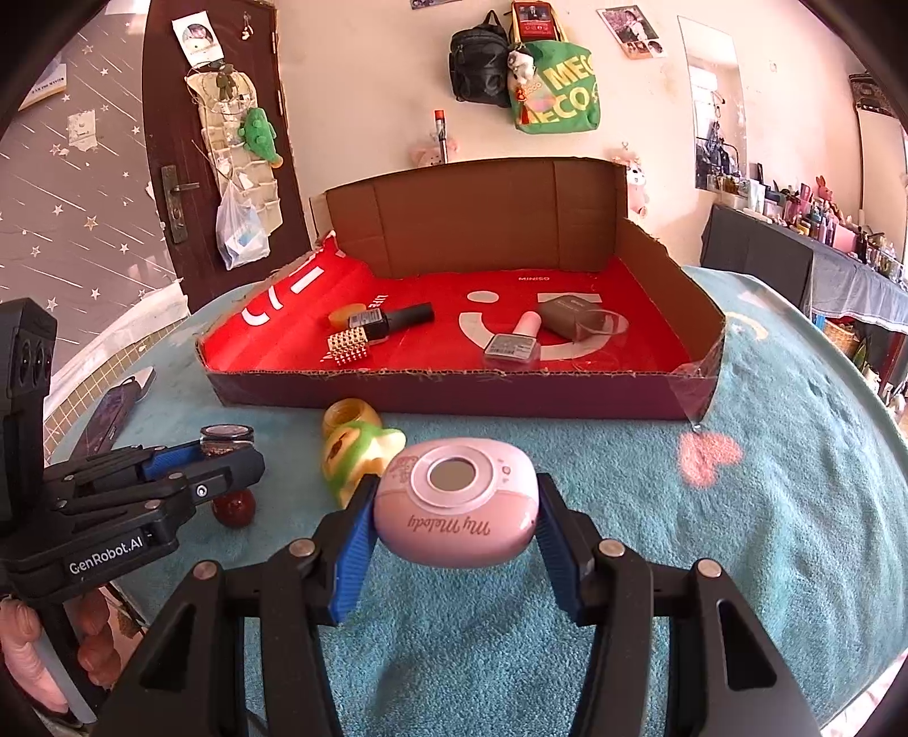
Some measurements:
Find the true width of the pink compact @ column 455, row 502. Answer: For the pink compact @ column 455, row 502, the width is 4.7 centimetres.
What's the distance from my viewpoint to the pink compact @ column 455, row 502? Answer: The pink compact @ column 455, row 502 sits 9.1 centimetres from the camera.
